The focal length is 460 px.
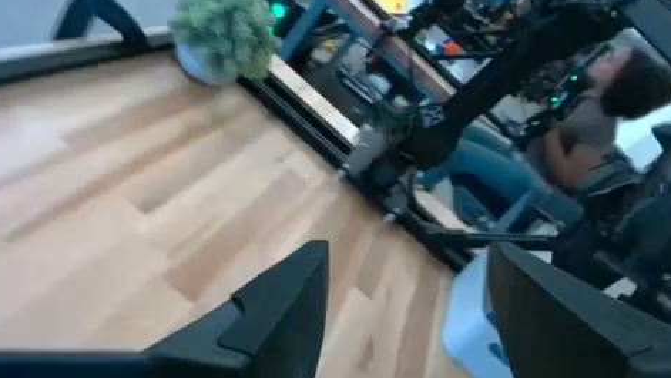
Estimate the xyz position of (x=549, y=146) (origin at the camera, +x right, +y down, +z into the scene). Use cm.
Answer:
(94.7, -18.9, 196.7)

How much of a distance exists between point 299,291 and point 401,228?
702 millimetres

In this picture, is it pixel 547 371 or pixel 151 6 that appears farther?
pixel 151 6

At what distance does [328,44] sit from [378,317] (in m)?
2.639

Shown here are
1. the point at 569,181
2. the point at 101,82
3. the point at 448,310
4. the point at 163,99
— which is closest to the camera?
the point at 101,82

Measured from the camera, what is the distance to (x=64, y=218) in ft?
1.375

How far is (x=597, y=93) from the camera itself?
1.866 m

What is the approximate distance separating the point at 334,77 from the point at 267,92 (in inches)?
85.77

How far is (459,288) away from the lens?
69.8cm

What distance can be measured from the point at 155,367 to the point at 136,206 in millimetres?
474

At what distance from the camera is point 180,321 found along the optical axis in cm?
41.9

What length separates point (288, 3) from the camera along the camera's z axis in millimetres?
2579

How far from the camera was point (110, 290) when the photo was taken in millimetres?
401

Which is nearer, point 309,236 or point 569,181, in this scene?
point 309,236

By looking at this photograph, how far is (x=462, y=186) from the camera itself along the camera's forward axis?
2177mm

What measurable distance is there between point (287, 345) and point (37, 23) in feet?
7.563

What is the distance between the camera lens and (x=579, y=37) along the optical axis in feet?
1.780

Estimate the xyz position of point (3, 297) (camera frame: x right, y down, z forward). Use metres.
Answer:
(-0.237, 0.078, 0.350)

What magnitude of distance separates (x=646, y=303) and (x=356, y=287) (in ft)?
1.092

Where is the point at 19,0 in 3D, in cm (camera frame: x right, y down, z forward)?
(-126.7, -75.7, 194.7)

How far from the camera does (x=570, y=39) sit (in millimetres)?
547

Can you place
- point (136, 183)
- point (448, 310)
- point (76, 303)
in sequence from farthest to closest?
1. point (448, 310)
2. point (136, 183)
3. point (76, 303)

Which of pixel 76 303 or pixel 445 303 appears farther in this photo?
pixel 445 303
